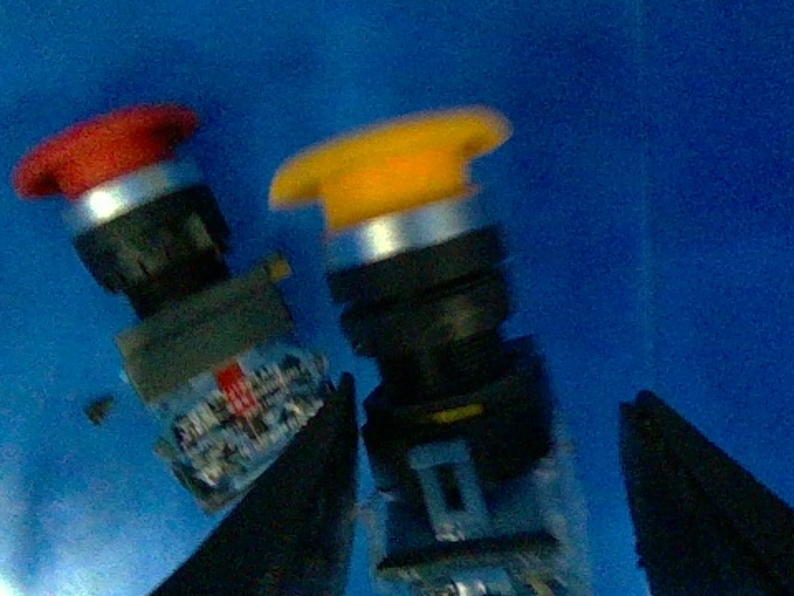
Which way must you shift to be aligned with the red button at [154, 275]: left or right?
left

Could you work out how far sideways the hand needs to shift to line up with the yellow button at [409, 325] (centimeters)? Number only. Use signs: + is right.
-1.1

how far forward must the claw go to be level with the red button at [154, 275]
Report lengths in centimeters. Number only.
2.8

